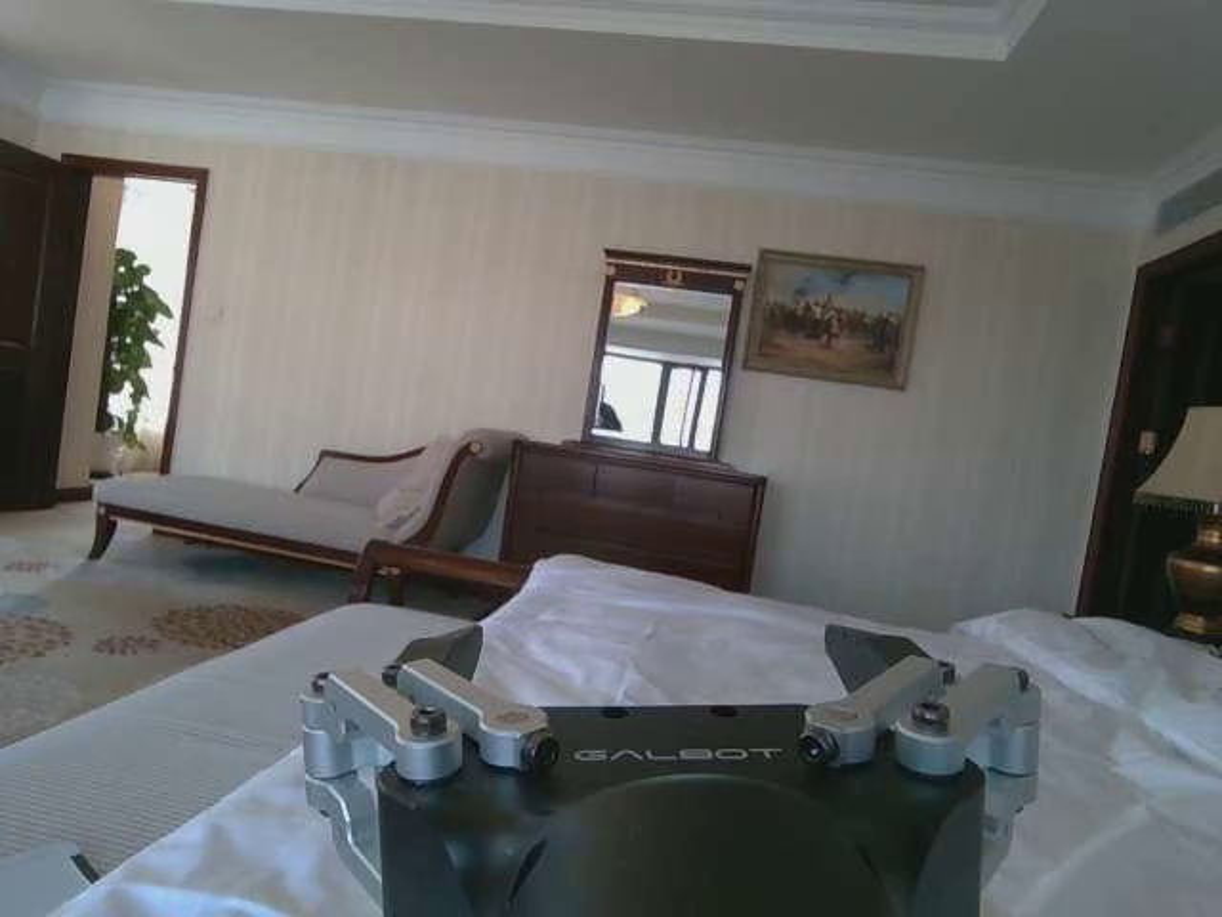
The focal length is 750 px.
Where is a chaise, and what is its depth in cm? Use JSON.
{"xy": [289, 507], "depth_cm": 355.3}
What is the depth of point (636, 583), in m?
1.69
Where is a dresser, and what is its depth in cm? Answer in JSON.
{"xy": [631, 511], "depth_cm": 337.7}
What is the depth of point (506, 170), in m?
3.94
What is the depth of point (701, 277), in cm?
373.0
